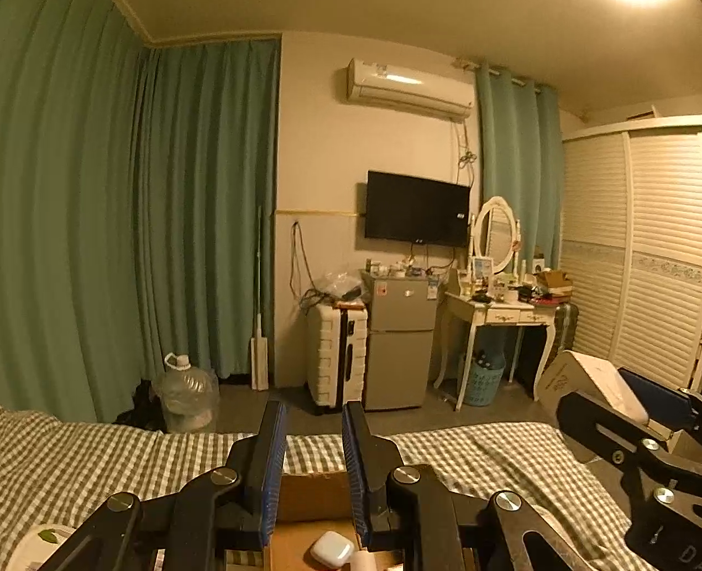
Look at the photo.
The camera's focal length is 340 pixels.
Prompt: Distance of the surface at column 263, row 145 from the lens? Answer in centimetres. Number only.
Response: 197.1

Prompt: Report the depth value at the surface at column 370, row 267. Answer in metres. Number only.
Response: 2.018

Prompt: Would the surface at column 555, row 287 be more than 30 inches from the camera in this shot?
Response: Yes

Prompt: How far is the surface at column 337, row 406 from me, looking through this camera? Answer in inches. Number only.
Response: 73.3

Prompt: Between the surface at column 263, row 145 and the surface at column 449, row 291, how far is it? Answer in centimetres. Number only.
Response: 151.3

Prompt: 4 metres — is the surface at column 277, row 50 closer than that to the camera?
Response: Yes

